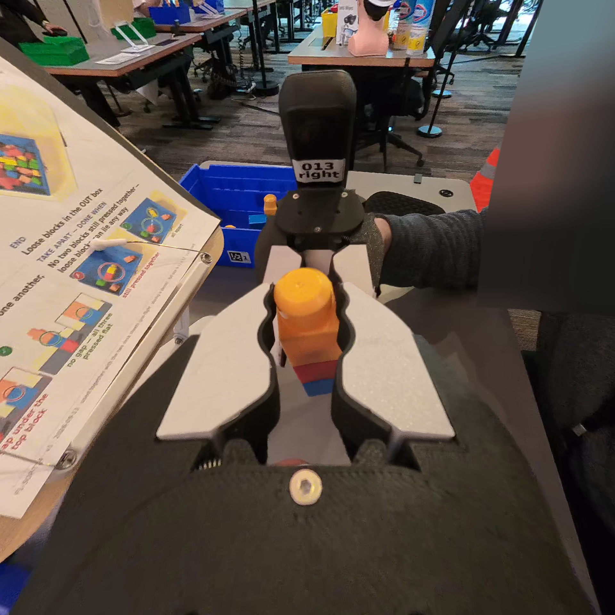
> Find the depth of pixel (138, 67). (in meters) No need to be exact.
1.7 metres
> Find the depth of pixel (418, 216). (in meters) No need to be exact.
0.4 metres
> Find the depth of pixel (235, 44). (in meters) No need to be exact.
4.3 metres
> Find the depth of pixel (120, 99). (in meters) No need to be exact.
3.4 metres
